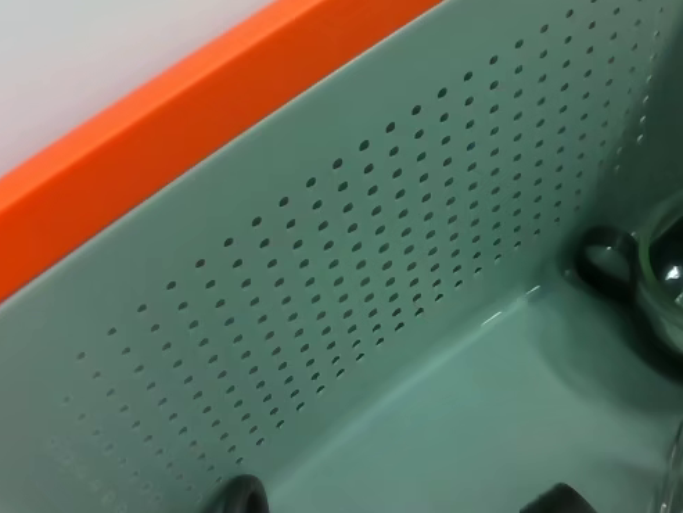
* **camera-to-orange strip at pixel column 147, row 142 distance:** 19.9 cm
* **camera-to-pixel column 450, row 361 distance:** 35.5 cm
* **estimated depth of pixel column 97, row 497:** 26.5 cm
